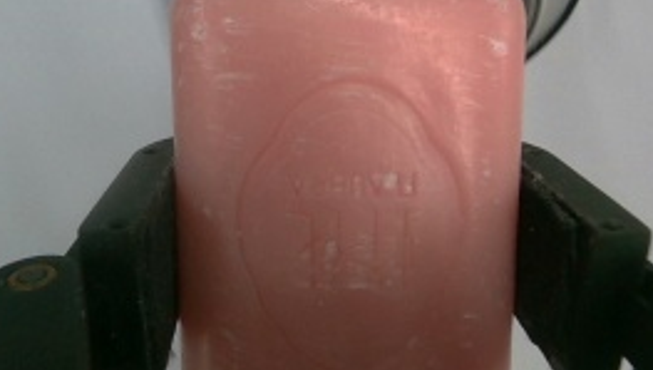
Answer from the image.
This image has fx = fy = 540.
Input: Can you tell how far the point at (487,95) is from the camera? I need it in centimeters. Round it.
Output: It's about 8 centimeters away.
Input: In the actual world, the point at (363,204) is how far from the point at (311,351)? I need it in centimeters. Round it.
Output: Close to 2 centimeters.
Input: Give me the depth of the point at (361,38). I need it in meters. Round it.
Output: Its depth is about 0.07 meters.
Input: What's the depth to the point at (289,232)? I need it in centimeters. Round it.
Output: I'd estimate 8 centimeters.
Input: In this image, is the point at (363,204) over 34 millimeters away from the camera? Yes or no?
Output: yes
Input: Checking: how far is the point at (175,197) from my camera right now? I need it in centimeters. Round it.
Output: I'd say 8 centimeters.
